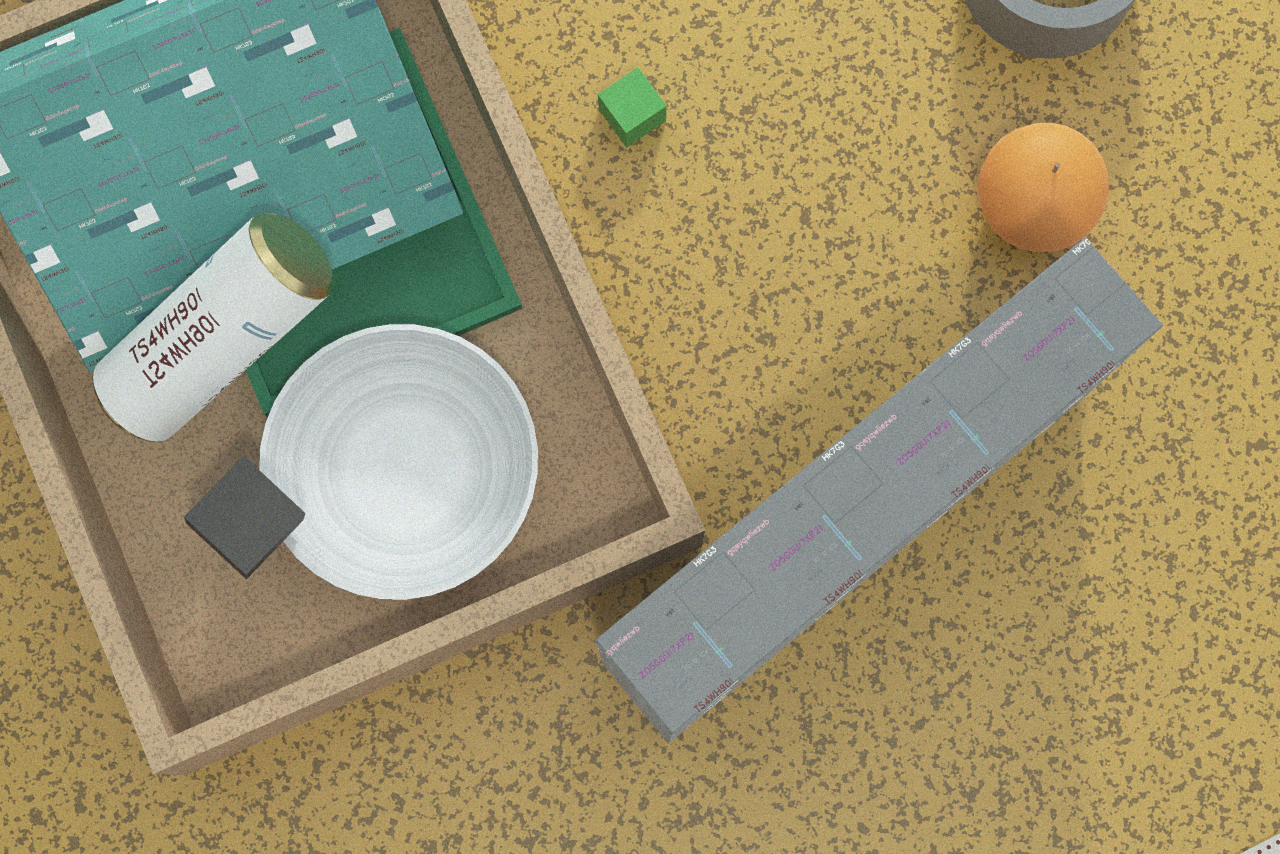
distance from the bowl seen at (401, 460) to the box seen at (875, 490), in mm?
301 mm
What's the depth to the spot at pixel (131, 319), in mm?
1105 mm
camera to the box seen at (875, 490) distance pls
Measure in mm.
960 mm
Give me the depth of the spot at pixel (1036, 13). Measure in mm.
1146 mm
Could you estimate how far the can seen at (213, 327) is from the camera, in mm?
1046 mm
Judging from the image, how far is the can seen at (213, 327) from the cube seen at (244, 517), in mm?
96 mm
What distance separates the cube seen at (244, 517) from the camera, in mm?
1062 mm
